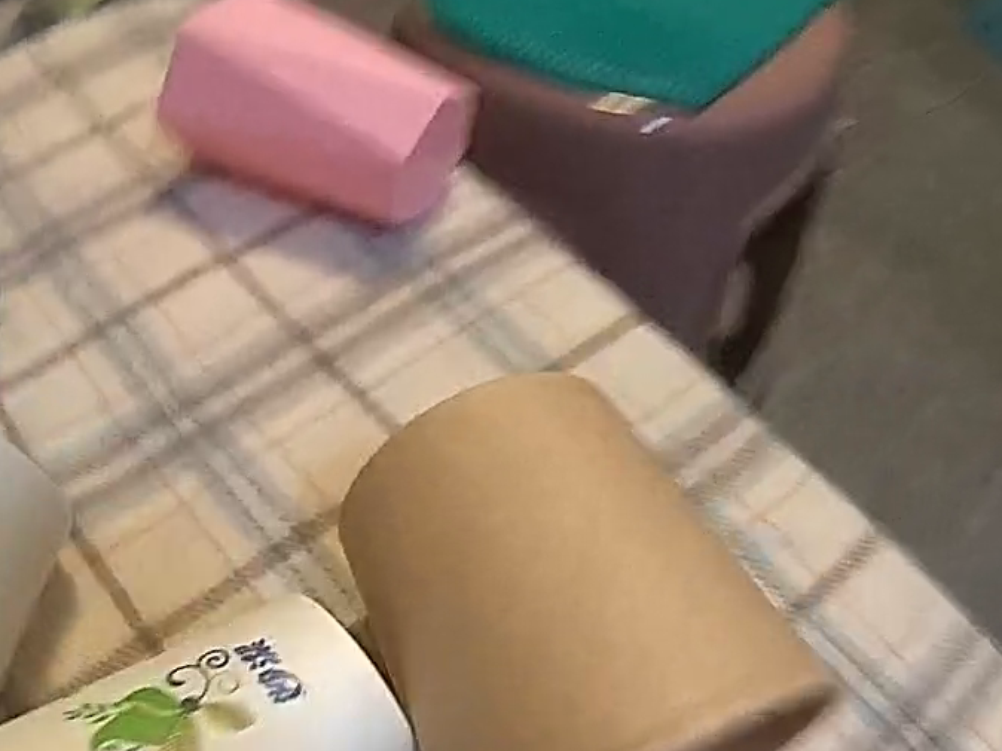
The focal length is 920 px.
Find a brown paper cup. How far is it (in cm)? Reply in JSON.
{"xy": [582, 659], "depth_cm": 15.6}
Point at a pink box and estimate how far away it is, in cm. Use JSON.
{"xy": [277, 95], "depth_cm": 26.7}
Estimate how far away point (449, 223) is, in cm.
31.2
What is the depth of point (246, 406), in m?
0.263
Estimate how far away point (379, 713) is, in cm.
17.6
